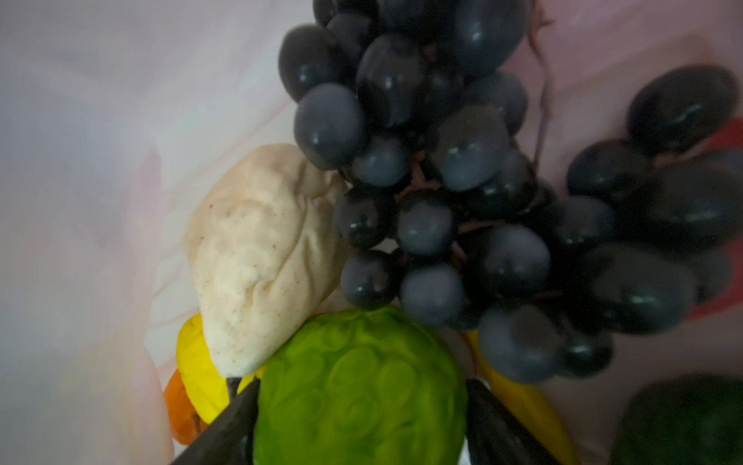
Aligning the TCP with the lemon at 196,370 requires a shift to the left.
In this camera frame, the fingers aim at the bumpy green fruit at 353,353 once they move up.
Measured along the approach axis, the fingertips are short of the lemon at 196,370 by two centimetres.
